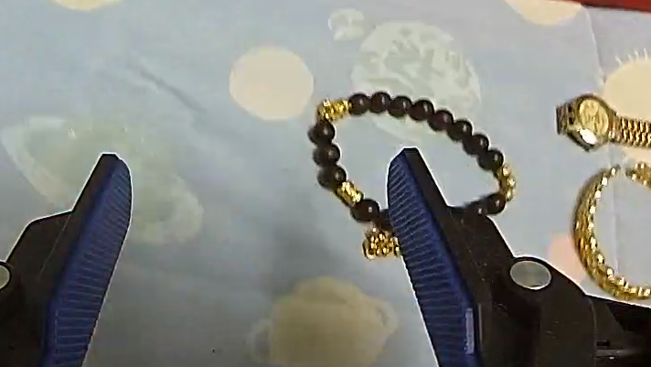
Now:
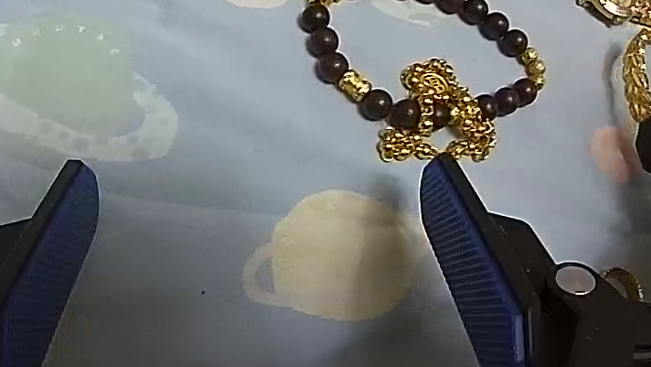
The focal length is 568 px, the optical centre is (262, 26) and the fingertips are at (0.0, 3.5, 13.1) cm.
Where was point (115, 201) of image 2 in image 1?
[148, 275]
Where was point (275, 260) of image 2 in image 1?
[272, 330]
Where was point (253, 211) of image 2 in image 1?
[259, 290]
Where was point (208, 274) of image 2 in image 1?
[220, 336]
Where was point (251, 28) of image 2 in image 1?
[268, 138]
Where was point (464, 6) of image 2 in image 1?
[452, 126]
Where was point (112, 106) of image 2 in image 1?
[150, 197]
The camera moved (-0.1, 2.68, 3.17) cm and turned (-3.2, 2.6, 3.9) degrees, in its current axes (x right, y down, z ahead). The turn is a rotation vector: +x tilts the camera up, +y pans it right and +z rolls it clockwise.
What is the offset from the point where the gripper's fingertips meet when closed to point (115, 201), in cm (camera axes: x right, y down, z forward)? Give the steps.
Same point in image 1: (148, 275)
Lens distortion: too large to triangulate
Estimated depth ≈ 12.9 cm
Right of the camera ≈ -3.5 cm
Down from the camera ≈ 4.2 cm
Offset = (right, down, depth) - fingertips = (-3.5, 4.2, 12.9) - (0.0, 3.5, 13.1) = (-3.5, 0.7, -0.2) cm
Would closing now pinch that exact spot? maybe
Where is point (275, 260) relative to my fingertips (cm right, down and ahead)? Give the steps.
Same point in image 1: (272, 330)
Lens distortion: too large to triangulate
Estimated depth ≈ 12.5 cm
Right of the camera ≈ 0.3 cm
Down from the camera ≈ 5.5 cm
Offset = (right, down, depth) - fingertips = (0.3, 5.5, 12.5) - (0.0, 3.5, 13.1) = (0.3, 2.0, -0.6) cm
Would closing now pinch that exact spot? maybe
